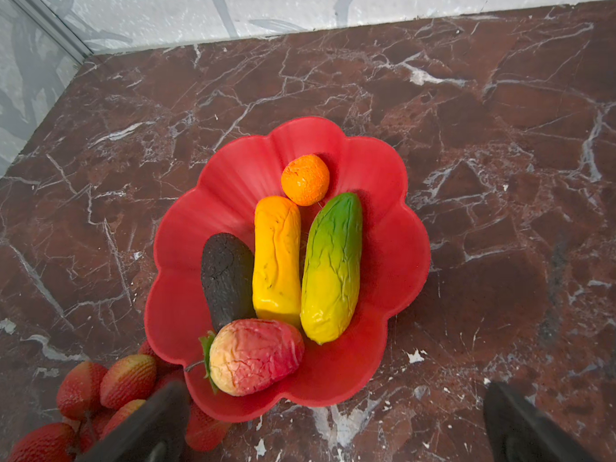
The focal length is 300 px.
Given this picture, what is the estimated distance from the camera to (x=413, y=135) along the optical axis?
1.047ft

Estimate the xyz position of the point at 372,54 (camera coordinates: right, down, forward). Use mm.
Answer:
(87, -220, 389)

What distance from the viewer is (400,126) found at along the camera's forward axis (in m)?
0.329

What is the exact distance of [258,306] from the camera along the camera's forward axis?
0.253m

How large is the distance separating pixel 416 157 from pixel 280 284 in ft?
0.610

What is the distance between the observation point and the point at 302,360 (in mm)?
239

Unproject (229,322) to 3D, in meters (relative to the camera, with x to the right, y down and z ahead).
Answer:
(-0.063, 0.070, 0.256)

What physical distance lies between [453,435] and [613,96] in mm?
324

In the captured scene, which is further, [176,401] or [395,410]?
[395,410]

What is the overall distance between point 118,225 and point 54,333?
0.132 metres

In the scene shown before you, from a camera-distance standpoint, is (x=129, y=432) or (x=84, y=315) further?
(x=84, y=315)

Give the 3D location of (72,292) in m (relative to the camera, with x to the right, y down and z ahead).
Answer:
(-0.284, 0.069, 0.393)

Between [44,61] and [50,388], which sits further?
[44,61]

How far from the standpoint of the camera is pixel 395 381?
236 mm

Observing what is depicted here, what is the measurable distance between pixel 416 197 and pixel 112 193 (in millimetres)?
410

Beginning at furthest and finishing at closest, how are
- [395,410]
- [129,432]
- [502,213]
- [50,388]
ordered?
[50,388], [502,213], [395,410], [129,432]

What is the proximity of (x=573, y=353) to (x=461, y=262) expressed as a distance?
9.5 centimetres

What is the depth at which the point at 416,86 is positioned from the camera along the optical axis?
345mm

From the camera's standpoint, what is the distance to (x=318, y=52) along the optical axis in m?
0.424

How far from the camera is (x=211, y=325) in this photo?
0.285m

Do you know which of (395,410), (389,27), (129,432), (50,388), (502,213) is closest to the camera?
(129,432)

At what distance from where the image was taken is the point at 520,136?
0.912 feet

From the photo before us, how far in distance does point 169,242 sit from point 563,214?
0.363m
